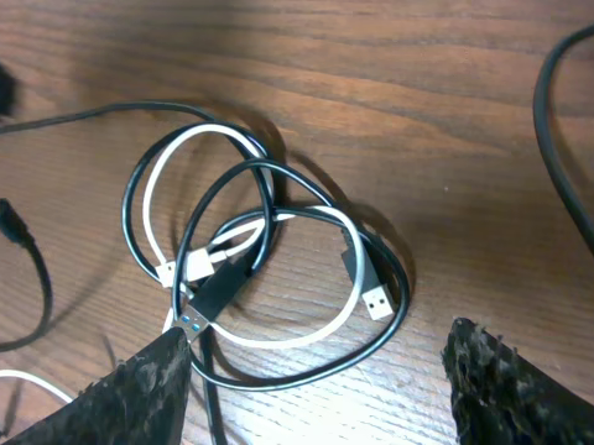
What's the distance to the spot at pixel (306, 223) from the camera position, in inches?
7.8 in.
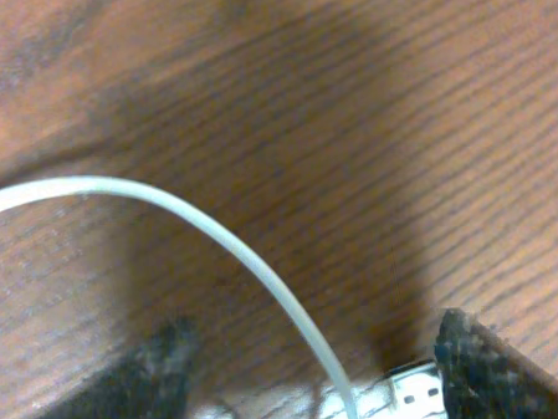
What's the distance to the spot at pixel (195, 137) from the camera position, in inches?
4.0 in.
